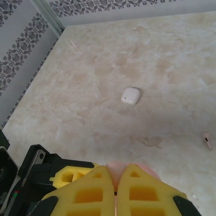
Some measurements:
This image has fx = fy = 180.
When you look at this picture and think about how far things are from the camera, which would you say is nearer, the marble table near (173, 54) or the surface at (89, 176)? The surface at (89, 176)
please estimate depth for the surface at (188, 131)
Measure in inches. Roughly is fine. 14 inches
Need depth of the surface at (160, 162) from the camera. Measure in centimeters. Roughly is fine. 36 centimeters
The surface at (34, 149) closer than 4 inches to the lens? Nope
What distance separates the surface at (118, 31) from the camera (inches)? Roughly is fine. 25 inches
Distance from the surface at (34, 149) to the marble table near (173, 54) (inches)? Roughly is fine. 17 inches
